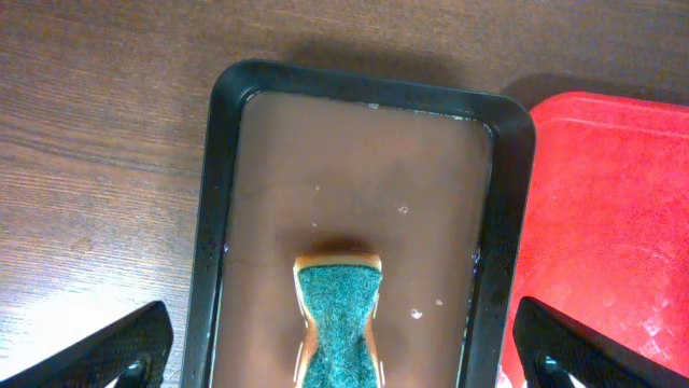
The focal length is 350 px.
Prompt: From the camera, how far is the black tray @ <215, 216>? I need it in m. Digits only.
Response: 0.21

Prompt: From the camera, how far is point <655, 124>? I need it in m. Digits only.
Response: 0.24

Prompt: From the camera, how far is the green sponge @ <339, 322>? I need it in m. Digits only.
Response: 0.21

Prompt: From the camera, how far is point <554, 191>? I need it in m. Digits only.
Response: 0.24

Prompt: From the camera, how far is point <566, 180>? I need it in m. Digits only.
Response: 0.24

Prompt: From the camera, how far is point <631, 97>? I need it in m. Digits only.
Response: 0.25

